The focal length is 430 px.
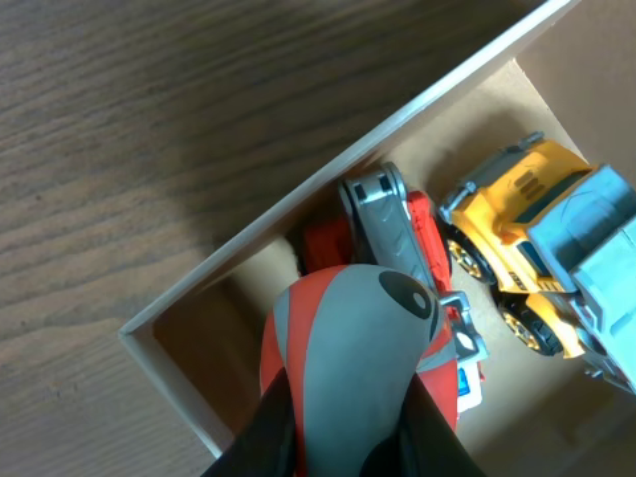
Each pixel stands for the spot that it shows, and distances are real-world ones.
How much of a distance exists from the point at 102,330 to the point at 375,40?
190 millimetres

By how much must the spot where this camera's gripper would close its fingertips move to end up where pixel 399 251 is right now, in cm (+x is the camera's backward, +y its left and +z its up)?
(-5.8, -2.5, 2.9)

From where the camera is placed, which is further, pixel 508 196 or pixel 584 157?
pixel 584 157

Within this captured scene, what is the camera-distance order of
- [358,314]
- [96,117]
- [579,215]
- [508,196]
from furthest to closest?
[96,117]
[508,196]
[579,215]
[358,314]

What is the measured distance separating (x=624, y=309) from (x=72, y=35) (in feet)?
0.835

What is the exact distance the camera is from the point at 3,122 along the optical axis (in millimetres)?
204

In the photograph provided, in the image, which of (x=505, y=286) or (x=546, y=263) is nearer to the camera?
(x=546, y=263)

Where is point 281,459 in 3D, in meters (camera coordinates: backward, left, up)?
(-0.061, 0.005, -0.031)

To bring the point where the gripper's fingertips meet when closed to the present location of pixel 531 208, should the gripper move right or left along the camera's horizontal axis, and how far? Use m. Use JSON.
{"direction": "right", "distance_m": 0.075}

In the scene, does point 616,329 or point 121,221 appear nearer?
point 616,329

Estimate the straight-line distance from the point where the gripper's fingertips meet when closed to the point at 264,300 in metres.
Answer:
0.116

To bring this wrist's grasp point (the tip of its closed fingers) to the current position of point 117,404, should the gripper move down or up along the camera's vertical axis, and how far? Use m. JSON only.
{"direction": "down", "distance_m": 0.045}

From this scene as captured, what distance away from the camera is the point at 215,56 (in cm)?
20.6

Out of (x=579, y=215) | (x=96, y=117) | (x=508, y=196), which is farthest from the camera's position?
(x=96, y=117)

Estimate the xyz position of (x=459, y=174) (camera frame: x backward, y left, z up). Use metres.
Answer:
(-0.209, -0.070, 0.032)

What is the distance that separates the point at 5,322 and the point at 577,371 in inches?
10.95

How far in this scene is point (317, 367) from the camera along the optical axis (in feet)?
0.239

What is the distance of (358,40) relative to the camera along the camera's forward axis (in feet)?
0.679

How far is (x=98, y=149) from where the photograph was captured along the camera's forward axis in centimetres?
20.5

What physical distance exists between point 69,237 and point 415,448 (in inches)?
7.77

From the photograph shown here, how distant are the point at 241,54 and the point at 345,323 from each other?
16.9 centimetres

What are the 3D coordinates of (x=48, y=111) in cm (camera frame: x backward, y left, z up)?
(-20.4, 12.5, 5.9)

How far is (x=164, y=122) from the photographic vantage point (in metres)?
0.206

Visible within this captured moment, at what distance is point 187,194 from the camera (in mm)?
207

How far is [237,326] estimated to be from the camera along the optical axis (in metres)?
0.198

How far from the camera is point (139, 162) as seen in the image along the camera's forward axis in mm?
206
